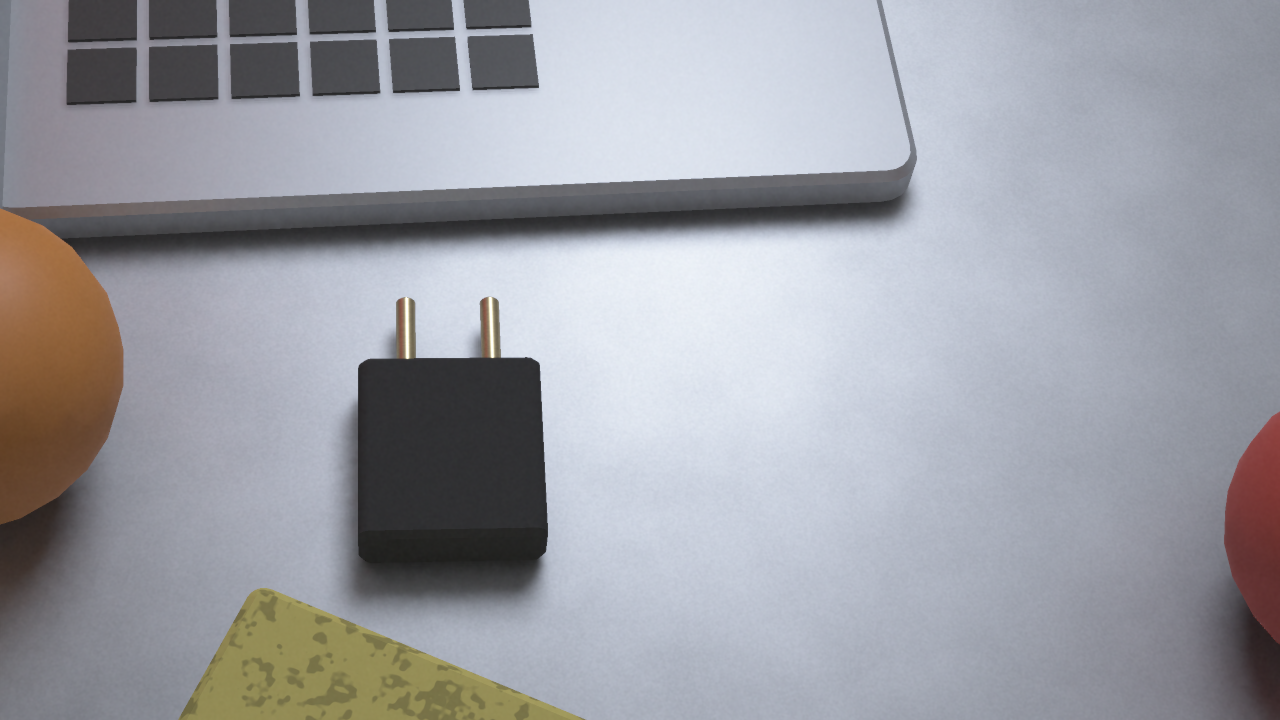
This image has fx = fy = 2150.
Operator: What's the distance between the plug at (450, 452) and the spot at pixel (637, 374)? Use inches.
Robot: 2.1
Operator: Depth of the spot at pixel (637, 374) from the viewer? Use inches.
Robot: 19.4
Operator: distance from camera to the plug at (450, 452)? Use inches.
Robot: 18.2
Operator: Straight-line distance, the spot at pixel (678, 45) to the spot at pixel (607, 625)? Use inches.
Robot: 6.0
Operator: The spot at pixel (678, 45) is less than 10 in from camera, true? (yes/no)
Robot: No.
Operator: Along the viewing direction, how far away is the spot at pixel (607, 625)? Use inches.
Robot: 18.1
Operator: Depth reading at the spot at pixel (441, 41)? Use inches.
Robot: 20.6
